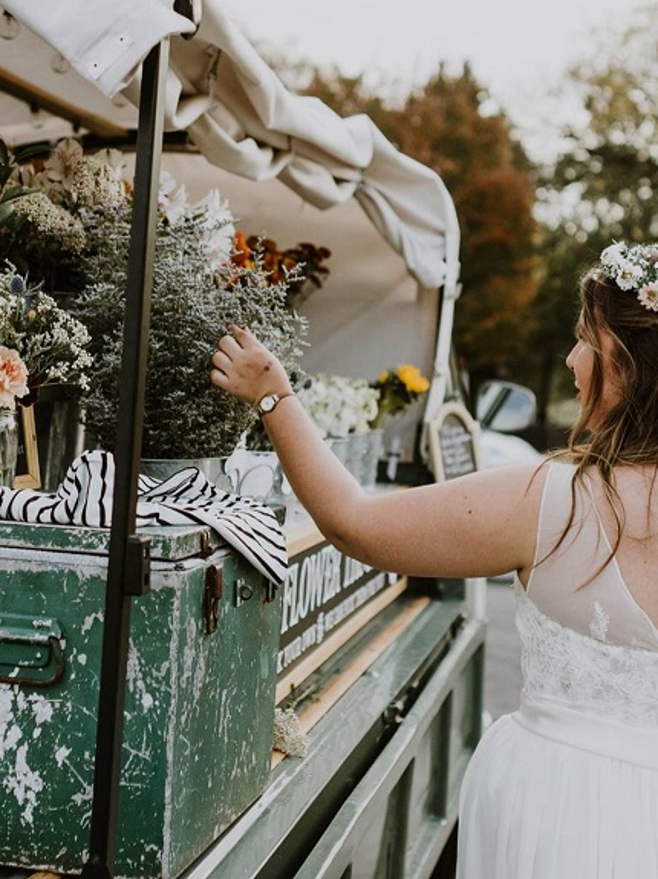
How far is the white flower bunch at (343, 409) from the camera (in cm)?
363.1
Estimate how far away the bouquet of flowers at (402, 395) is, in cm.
432.0
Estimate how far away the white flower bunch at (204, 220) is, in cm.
245.9
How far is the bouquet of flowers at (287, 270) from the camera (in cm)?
410.9
